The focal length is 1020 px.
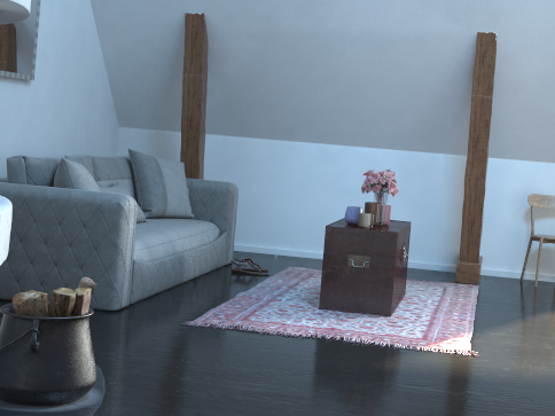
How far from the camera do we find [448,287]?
7.22m

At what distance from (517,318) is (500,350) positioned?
1.08m

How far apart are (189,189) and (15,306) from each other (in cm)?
396

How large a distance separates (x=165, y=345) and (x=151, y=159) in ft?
9.06

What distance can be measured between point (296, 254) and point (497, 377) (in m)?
4.06

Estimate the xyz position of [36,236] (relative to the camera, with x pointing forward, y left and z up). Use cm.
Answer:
(549, 126, -15)

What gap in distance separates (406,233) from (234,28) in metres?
2.32

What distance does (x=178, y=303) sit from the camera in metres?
5.86

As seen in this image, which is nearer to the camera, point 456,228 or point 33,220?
point 33,220

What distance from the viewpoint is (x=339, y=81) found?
7904 millimetres

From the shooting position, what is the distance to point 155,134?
869 cm

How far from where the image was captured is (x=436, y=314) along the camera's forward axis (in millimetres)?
6054

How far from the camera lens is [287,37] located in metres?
7.71

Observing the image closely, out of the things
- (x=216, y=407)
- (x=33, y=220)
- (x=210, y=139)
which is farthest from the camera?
(x=210, y=139)

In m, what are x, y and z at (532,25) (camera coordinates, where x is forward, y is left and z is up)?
(7.16, -1.84, 1.31)

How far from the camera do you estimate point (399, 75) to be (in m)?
7.73

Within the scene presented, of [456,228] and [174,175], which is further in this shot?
[456,228]

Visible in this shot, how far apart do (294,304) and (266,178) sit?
2.57m

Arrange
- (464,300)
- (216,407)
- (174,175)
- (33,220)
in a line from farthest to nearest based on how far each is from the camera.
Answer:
(174,175) → (464,300) → (33,220) → (216,407)

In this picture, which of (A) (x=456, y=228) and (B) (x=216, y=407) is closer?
(B) (x=216, y=407)

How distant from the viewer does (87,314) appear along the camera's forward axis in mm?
3712

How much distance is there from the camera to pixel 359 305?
593cm

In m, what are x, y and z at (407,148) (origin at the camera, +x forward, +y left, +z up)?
(8.22, -1.06, 0.48)
